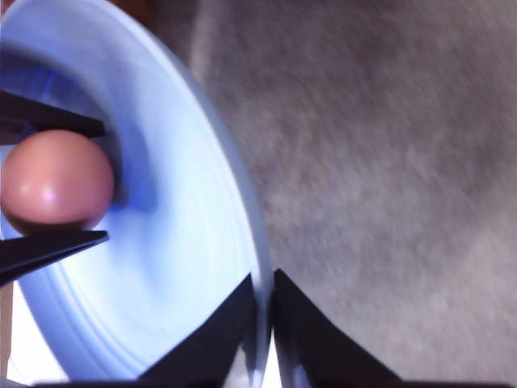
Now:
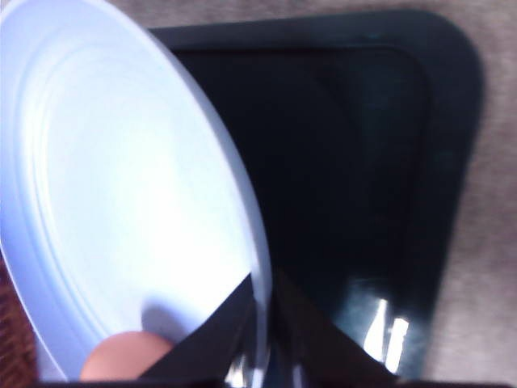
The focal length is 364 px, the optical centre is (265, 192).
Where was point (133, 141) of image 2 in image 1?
out of view
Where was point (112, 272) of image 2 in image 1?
out of view
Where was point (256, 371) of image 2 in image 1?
moved
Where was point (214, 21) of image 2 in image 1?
out of view
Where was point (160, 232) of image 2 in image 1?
out of view
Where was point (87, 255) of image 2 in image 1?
out of view
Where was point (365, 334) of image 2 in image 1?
out of view
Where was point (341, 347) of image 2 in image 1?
on the gripper
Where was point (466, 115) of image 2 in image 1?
out of view
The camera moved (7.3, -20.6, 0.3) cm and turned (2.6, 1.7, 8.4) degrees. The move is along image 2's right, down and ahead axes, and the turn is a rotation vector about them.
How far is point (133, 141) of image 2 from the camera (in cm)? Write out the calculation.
Same point in image 1: out of view, so can't triangulate
Depth ≈ 15.0 cm
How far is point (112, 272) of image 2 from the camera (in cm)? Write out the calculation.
Same point in image 1: out of view, so can't triangulate
Depth ≈ 19.0 cm
